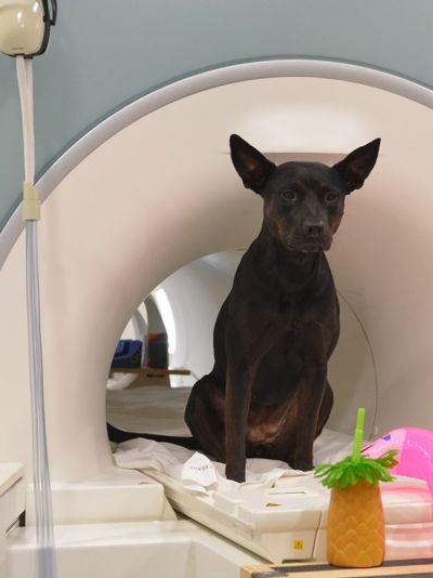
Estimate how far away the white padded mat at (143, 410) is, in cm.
274.8
